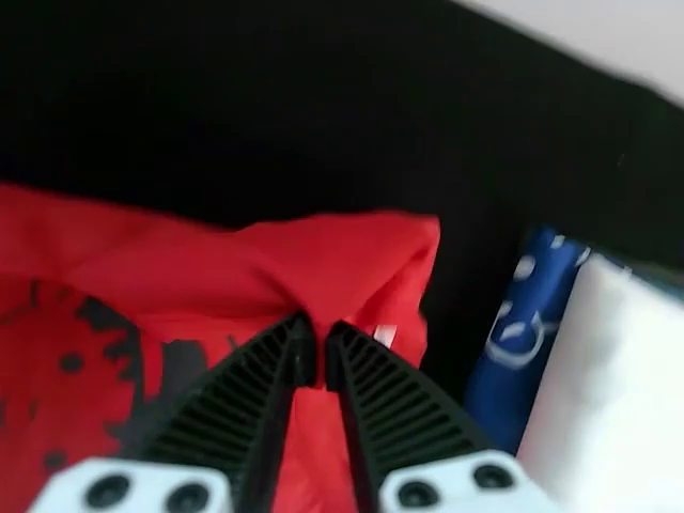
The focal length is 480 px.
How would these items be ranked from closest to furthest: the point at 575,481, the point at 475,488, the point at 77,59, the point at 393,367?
1. the point at 475,488
2. the point at 393,367
3. the point at 575,481
4. the point at 77,59

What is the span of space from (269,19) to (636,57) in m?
0.218

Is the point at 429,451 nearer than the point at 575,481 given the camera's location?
Yes

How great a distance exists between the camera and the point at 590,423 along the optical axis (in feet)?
0.649

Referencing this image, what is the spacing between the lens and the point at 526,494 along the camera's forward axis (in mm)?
74

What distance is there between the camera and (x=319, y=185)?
0.264 m

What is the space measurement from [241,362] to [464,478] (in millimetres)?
55

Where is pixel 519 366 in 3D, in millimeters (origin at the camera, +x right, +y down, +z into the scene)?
(76, 50, 222)

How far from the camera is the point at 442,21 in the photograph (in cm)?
28.4

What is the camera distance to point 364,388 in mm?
103

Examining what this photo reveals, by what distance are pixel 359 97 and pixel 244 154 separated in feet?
0.240

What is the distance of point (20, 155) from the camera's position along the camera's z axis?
25.0 cm

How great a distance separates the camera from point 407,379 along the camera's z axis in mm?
104

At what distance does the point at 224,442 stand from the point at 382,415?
0.098 feet

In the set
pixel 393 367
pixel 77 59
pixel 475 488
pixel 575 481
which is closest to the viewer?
pixel 475 488

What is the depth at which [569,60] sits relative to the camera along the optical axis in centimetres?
28.9

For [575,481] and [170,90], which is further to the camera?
[170,90]

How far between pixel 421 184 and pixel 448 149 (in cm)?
2.7

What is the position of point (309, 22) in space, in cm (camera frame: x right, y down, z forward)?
(-2.6, -13.4, 27.7)

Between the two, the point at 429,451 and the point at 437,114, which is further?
the point at 437,114

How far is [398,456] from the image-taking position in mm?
86

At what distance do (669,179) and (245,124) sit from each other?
0.248 metres

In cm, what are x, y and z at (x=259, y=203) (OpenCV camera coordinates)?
(-5.1, -2.9, 25.9)
